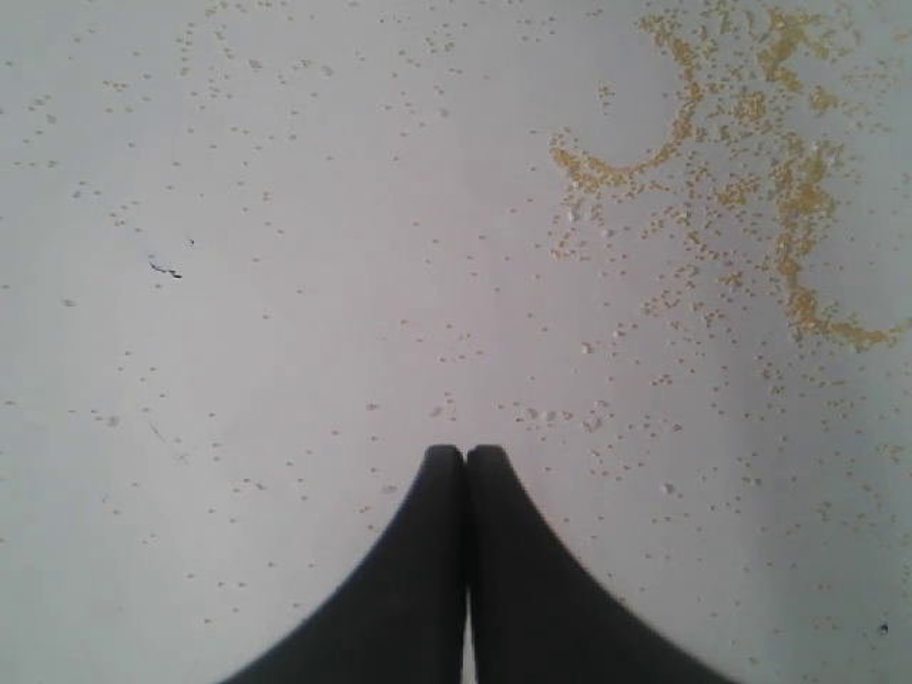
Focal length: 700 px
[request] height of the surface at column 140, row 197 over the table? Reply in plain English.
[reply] Relative to the table, the height of the surface at column 140, row 197 is 0 mm.
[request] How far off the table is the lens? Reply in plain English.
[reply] The camera is 314 mm above the table.
